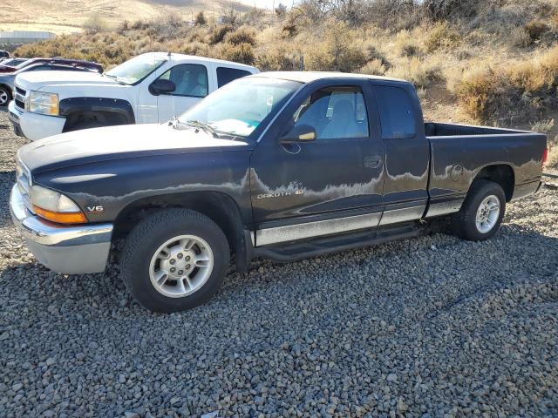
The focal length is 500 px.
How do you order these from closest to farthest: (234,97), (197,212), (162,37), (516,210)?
(197,212)
(234,97)
(516,210)
(162,37)

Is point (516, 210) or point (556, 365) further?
point (516, 210)

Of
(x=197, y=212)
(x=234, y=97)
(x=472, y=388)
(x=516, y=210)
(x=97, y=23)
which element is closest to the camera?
(x=472, y=388)

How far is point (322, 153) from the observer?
450cm

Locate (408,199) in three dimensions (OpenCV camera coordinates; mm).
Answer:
(1344, -95, 5215)

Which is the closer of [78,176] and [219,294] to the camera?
[78,176]

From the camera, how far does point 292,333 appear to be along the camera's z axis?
381 cm

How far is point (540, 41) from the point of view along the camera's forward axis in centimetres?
1725

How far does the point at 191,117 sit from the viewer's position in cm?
502

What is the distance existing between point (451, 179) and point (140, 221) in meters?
3.43

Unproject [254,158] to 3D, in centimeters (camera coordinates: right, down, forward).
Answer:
(-20, -42, 412)

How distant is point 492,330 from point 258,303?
1.89 meters

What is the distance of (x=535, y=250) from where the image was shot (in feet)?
19.2

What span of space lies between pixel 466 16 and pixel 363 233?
1994 cm

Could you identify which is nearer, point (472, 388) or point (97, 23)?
point (472, 388)

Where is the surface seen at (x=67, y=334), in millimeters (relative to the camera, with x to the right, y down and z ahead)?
(-1522, 907, 3615)

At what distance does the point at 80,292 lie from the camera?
13.7 feet

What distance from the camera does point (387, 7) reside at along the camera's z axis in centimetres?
2491

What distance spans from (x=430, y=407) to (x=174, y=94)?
6572 mm

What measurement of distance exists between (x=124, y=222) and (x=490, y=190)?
4.25m

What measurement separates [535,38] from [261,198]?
17.2 meters

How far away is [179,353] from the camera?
3475 millimetres

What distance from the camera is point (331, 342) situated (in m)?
3.70
